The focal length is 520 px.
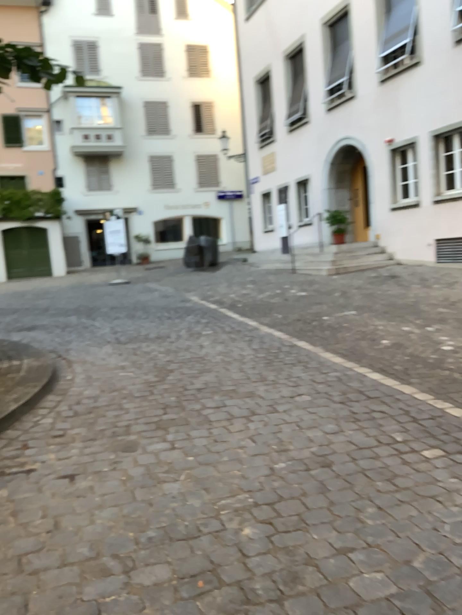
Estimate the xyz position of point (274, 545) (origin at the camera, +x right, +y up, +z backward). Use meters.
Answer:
(0.19, -1.04, -2.19)

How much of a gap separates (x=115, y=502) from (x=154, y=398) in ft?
5.27

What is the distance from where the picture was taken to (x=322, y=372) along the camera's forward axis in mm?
4855

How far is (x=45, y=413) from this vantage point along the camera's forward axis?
12.4ft

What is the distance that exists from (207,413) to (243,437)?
20.9 inches

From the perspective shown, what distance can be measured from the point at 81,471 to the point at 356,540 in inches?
59.7

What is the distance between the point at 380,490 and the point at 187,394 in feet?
6.43

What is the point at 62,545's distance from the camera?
2.20 meters

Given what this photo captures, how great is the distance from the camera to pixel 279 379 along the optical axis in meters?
4.64

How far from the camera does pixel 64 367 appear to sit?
495 cm

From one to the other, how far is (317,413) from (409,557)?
5.52 feet

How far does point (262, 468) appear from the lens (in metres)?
2.89

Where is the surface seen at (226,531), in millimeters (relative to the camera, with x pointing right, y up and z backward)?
(-17, -1022, -2297)

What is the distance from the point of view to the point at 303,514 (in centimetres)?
242

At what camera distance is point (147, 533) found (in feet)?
7.48

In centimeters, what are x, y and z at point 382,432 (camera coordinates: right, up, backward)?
(100, -87, -341)

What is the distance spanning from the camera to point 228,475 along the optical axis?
2805 millimetres
